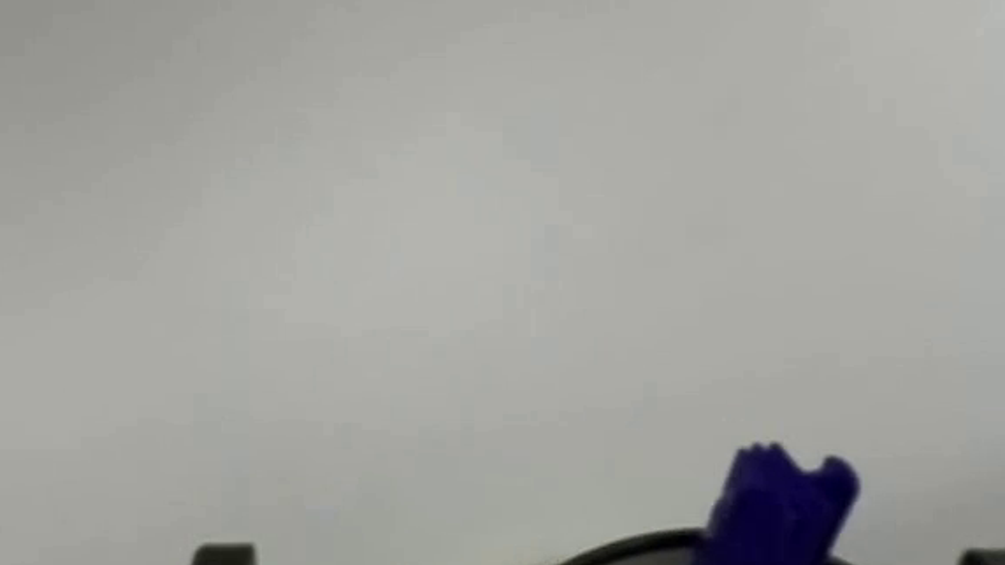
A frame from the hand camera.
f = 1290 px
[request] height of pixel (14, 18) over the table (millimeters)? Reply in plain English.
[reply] Measured up from the table, pixel (14, 18) is at 0 millimeters.
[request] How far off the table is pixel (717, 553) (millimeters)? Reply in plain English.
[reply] Measured up from the table, pixel (717, 553) is at 97 millimeters.
